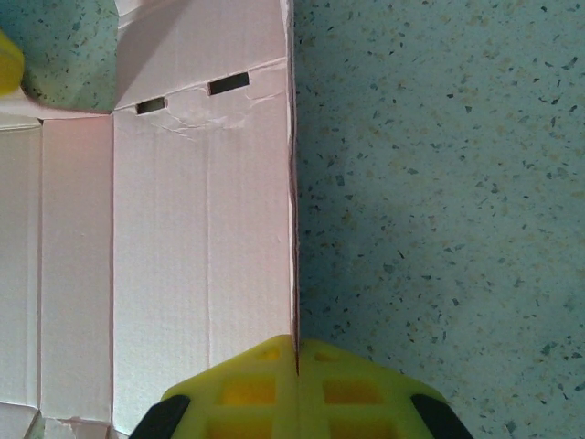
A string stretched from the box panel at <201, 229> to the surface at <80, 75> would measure 104 millimetres.
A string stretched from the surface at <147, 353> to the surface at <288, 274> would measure 75 millimetres.
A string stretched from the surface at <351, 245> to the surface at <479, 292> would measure 51 millimetres.
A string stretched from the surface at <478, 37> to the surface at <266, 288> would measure 128 millimetres.
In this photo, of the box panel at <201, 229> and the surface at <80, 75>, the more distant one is the surface at <80, 75>.
